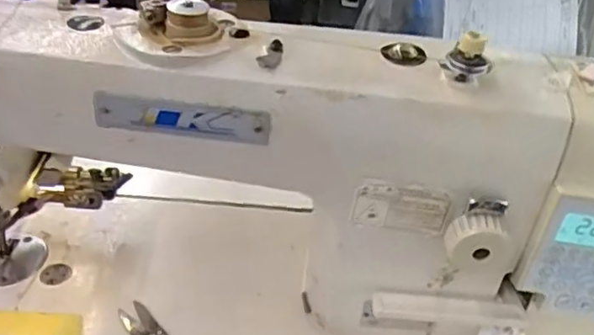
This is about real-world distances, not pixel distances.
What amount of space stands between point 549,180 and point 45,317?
387 millimetres

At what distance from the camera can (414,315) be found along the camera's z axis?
39.8 centimetres

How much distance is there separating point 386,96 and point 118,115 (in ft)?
0.537

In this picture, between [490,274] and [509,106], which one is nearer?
[509,106]

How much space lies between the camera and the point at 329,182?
0.376 meters

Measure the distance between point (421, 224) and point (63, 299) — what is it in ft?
0.974

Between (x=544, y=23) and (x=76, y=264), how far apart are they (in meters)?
0.528

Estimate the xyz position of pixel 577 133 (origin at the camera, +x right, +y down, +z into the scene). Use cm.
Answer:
(17.0, -2.1, 34.5)

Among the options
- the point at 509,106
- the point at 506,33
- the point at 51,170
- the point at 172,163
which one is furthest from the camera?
the point at 506,33

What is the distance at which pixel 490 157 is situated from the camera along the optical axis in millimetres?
357

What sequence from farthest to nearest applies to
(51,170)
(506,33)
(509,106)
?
(506,33), (51,170), (509,106)

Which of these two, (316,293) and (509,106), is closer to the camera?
(509,106)

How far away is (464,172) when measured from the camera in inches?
14.28

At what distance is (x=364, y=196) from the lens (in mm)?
380

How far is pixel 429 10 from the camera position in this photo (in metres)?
0.731

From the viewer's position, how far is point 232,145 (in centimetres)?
36.8

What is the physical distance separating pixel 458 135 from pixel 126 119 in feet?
0.666

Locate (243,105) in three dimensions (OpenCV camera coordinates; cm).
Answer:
(-3.1, -3.7, 35.3)

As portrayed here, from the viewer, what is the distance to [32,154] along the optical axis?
16.43 inches

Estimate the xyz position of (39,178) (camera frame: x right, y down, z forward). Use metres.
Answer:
(-0.187, 0.008, 0.433)

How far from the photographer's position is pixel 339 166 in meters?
0.367

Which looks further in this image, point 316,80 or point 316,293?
point 316,293

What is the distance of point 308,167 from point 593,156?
0.582 feet
